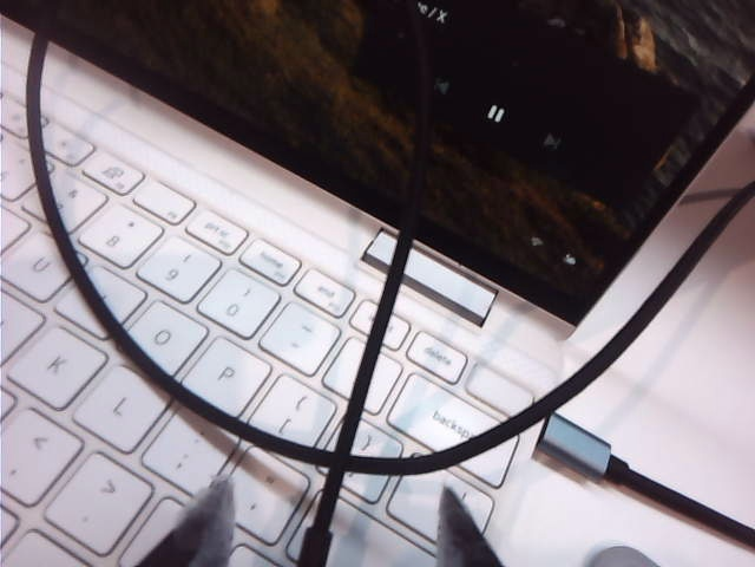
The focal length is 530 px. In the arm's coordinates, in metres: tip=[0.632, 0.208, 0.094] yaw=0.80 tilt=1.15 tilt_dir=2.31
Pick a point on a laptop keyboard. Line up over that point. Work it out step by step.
Laptop keyboard: pixel (143, 297)
Spot straight below the gripper: (325, 522)
Error right in the picture ≈ -0.052 m
Error up in the picture ≈ 0.050 m
Picture right, in the arm's axes = (cos(yaw), sin(yaw)) = (cos(0.80), sin(0.80)) = (0.697, 0.717)
Picture up, in the arm's axes = (-sin(yaw), cos(yaw)) = (-0.717, 0.697)
Move = error right · picture right + error up · picture up = -0.052 · (0.697, 0.717) + 0.050 · (-0.717, 0.697) = (-0.072, -0.002) m
Target = tip + move = (0.632, 0.208) + (-0.072, -0.002) = (0.560, 0.206) m
Distance to move = √((-0.072)² + (-0.002)²) = 0.072 m
Lined up already (within 0.02 m)? 0.072 ≥ 0.02, so no
